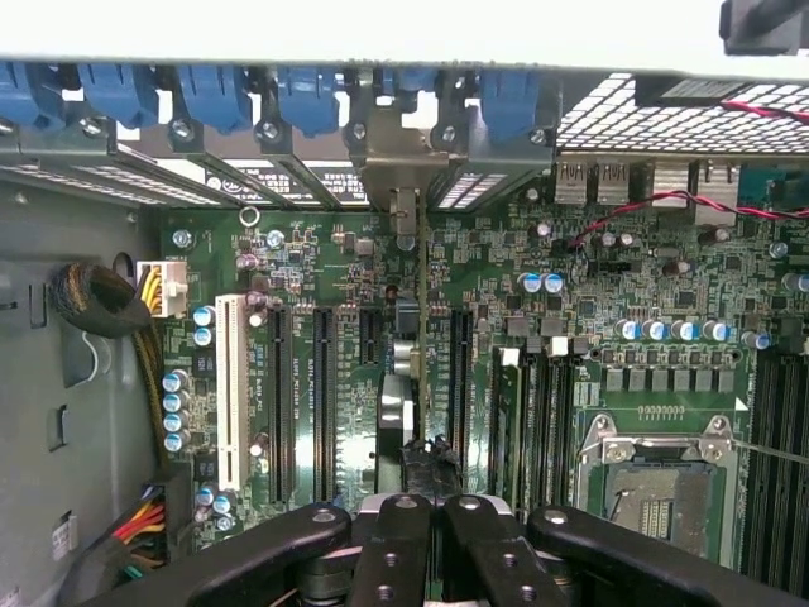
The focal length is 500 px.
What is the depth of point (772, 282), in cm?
22.8
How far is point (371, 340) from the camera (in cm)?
22.5
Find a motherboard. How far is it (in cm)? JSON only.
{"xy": [590, 382], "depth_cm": 23.0}
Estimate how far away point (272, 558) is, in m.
0.086
